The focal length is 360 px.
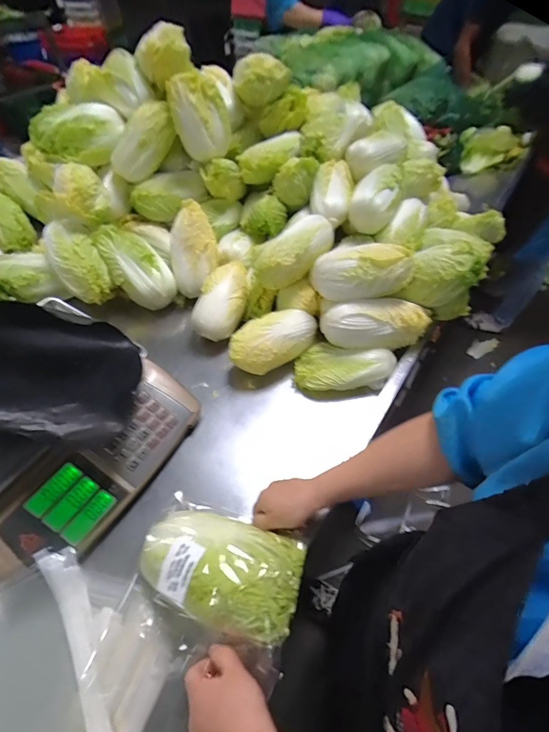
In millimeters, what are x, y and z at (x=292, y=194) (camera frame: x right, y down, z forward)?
(40, -369, 779)

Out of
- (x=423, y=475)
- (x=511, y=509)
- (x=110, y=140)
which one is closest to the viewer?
(x=511, y=509)

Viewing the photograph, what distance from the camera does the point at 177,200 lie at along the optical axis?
0.815 meters

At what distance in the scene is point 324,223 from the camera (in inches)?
27.17

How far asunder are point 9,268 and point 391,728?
0.911m

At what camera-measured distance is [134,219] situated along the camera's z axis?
83.9 centimetres

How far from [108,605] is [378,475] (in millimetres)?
378

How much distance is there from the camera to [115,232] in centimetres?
73.6

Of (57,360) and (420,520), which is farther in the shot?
(420,520)

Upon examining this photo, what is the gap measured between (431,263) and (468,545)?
1.700ft

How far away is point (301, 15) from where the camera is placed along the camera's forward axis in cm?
156.1

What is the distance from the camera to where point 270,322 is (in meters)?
0.645

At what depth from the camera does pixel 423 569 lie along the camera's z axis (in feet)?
0.986

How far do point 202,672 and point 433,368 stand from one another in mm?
1480

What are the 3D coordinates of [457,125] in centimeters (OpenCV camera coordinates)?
(66.9, -88.0, 132.1)

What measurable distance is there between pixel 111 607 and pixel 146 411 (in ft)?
0.852

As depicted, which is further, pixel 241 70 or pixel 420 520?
pixel 241 70

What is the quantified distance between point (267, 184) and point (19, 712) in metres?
0.930

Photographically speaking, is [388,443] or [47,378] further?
[47,378]

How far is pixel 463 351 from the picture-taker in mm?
1688

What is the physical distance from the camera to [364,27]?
5.266ft

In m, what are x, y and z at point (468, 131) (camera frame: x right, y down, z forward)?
(0.682, -0.823, 1.267)

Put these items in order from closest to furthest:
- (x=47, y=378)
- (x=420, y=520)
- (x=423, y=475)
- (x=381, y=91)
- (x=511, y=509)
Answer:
1. (x=511, y=509)
2. (x=423, y=475)
3. (x=47, y=378)
4. (x=420, y=520)
5. (x=381, y=91)
